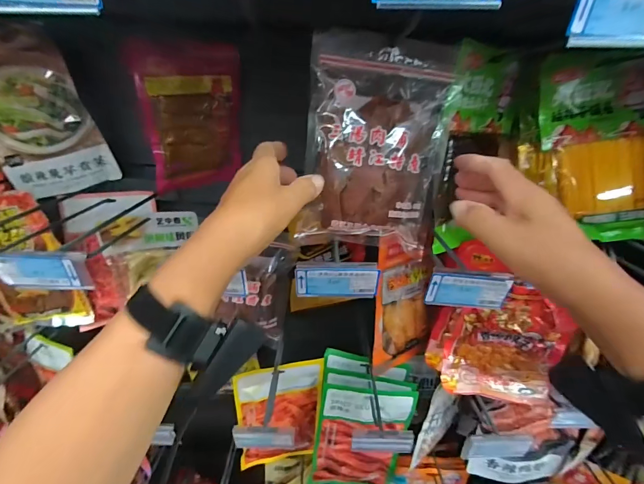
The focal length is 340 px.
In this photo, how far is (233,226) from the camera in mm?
262

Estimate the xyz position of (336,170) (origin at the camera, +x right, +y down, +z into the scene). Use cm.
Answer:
(1.7, -8.4, 40.1)

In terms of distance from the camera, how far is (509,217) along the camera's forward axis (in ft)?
0.92

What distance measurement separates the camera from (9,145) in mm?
560

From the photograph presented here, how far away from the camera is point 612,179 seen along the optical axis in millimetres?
470

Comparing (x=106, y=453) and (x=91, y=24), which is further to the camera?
(x=91, y=24)

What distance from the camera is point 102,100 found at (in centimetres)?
55.1

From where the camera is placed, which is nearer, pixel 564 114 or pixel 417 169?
pixel 417 169

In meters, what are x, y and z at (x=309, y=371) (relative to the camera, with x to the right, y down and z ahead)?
(-0.024, 0.240, 0.634)

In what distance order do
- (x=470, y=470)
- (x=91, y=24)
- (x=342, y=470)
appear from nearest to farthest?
1. (x=91, y=24)
2. (x=342, y=470)
3. (x=470, y=470)

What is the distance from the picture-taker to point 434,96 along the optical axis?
1.343 ft

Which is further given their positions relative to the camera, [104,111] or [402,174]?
[104,111]

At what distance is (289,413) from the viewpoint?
645 mm

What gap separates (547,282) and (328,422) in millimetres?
460

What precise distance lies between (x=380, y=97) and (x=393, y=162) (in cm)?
8.2

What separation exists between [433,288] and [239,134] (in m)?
0.44

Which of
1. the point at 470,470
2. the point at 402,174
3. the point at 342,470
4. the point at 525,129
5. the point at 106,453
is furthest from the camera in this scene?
the point at 470,470

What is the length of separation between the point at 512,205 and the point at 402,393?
0.41 meters

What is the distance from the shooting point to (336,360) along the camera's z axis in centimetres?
63.1

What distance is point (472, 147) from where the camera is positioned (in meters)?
0.55

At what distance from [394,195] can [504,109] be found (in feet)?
0.82

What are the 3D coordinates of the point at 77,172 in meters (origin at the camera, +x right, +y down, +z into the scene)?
(-0.431, -0.123, 0.602)

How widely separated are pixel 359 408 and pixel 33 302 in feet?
2.01
